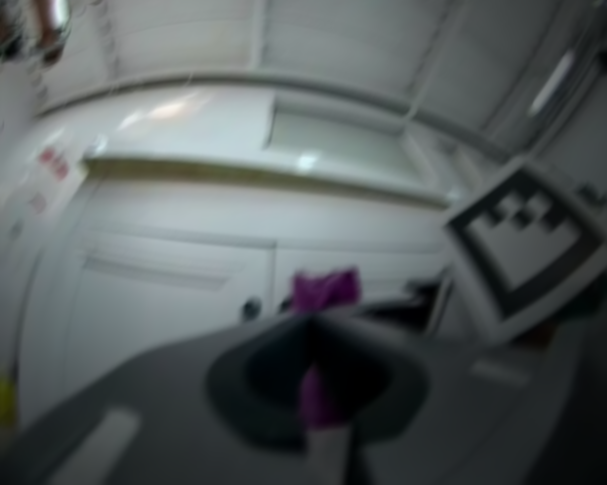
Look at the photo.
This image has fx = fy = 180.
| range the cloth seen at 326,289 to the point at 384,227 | 6.2 inches |
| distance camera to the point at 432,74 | 51.3 inches |
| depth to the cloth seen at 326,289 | 6.1 inches |
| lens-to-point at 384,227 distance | 10.2 inches |
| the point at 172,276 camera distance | 7.0 inches |
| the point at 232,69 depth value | 51.9 inches |
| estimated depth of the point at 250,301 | 7.1 inches |
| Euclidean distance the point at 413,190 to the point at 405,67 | 95.2 inches |
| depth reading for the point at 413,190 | 11.2 inches |
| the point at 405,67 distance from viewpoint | 55.2 inches |
